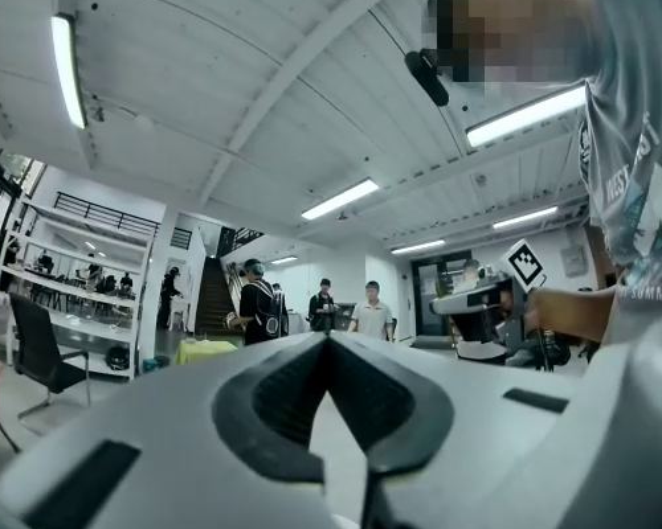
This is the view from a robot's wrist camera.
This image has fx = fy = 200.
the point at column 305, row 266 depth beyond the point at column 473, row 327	4.76 m.
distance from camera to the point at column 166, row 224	2.40 m.
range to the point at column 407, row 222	3.75 m.
